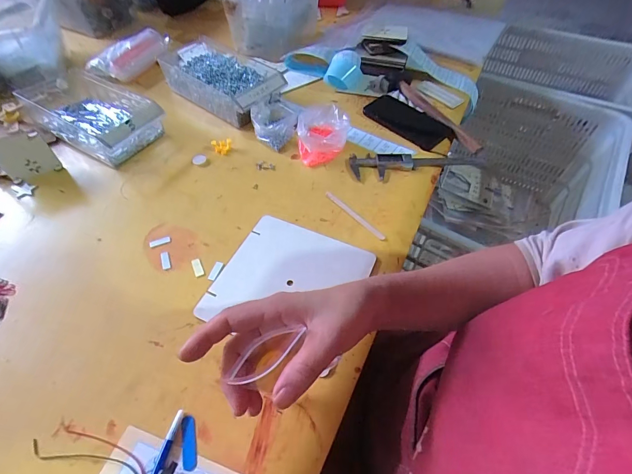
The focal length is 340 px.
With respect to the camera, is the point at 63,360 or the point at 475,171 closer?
the point at 63,360

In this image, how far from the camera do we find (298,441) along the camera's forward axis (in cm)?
33.8

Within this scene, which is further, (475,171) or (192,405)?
(475,171)

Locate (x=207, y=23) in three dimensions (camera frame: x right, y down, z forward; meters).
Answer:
(-0.292, -0.573, 0.913)

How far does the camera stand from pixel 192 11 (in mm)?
962

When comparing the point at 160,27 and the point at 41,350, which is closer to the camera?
the point at 41,350

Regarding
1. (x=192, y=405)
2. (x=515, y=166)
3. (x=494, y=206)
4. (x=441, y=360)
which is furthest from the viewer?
(x=515, y=166)

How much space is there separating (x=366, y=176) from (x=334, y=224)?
122 millimetres

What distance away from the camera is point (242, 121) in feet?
2.083

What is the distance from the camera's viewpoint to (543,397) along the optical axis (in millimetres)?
216

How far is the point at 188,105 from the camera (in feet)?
2.320

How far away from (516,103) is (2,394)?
128.1 centimetres

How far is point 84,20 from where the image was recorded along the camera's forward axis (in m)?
0.855

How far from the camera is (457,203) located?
0.991m

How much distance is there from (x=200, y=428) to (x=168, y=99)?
0.657m

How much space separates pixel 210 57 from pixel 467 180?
2.591 feet

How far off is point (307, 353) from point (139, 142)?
0.530 m

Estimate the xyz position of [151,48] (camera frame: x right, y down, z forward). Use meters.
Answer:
(-0.382, -0.437, 0.790)

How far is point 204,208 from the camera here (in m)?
0.522

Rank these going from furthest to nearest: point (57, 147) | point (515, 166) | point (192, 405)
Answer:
1. point (515, 166)
2. point (57, 147)
3. point (192, 405)

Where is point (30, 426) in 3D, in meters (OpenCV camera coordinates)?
(-0.288, 0.191, 0.343)

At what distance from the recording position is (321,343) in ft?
0.875

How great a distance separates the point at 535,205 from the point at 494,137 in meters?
0.246
